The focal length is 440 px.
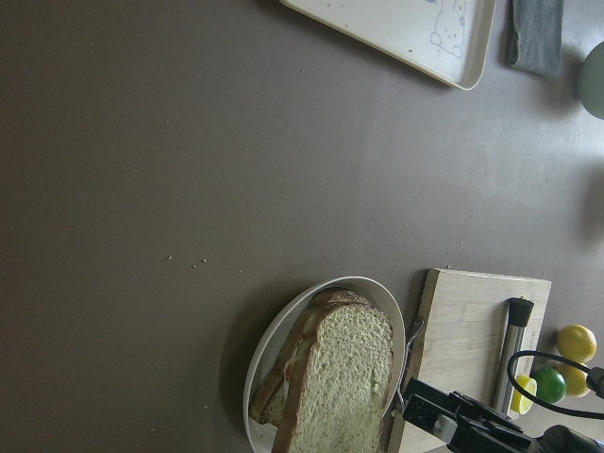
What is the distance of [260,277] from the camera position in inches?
14.86

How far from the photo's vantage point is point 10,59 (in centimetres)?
24.7

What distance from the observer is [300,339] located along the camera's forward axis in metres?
0.389

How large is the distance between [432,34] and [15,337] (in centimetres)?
45.5

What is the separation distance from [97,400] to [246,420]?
0.386 feet

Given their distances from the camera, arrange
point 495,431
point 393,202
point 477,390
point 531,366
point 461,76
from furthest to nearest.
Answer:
point 531,366 → point 477,390 → point 461,76 → point 393,202 → point 495,431

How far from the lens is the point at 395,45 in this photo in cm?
42.8

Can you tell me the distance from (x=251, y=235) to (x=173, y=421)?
0.527 feet

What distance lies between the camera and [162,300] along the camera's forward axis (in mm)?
328

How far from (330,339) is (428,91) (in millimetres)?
286

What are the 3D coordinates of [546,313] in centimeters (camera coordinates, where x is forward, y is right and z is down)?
(77.1, 43.0, 14.9)

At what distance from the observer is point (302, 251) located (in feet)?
1.318

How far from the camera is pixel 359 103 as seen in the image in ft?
1.361

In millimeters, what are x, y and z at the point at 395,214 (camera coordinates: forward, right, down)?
(475, 101, -16)

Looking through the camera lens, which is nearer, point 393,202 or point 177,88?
point 177,88

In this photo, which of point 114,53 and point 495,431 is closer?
point 114,53

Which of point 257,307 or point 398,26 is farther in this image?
point 398,26

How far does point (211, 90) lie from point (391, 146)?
20.4 centimetres

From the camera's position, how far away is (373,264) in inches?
18.35

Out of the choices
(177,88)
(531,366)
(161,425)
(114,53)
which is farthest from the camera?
(531,366)

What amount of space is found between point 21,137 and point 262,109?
0.555 feet

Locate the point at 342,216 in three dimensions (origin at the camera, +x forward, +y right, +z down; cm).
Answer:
(42.6, 3.8, -1.2)

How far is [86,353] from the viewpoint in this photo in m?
0.300
